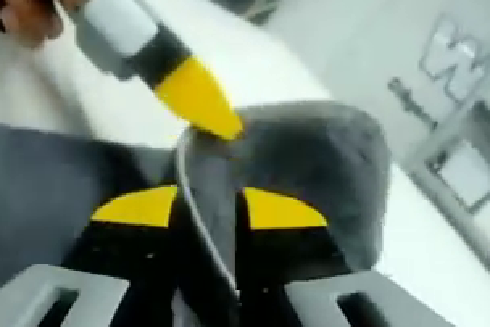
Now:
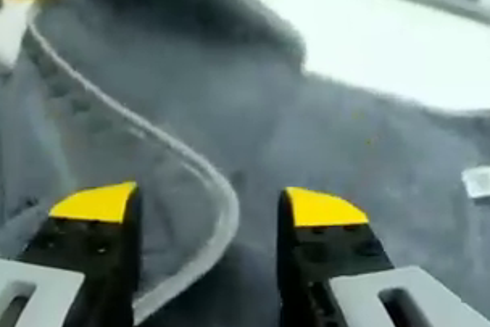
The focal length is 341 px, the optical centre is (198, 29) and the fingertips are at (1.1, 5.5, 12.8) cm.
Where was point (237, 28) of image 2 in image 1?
[354, 241]
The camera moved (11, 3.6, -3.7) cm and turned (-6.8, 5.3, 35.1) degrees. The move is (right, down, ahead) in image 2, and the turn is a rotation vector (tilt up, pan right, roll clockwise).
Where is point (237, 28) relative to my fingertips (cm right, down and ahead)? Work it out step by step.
Same point in image 1: (354, 241)
Lens distortion: too large to triangulate
Estimated depth ≈ 23.9 cm
Right of the camera = (x - centre x) * depth / focal length = (237 - 198) * 23.9 / 341 = 2.7 cm
Down from the camera = (y - centre y) * depth / focal length = (28 - 29) * 23.9 / 341 = -0.1 cm
Offset = (right, down, depth) - fingertips = (2.7, -0.1, 23.9) - (1.1, 5.5, 12.8) = (1.6, -5.6, 11.1) cm
Between the fingers? no
